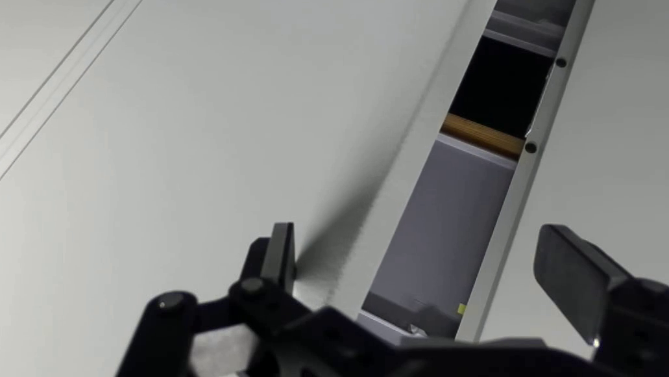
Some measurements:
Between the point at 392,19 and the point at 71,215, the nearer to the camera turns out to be the point at 71,215.
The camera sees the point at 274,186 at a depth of 577mm.
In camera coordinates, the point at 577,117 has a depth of 598mm.
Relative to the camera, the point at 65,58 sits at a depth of 658mm.
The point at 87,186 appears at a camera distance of 581mm.
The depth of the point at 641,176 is 556mm.
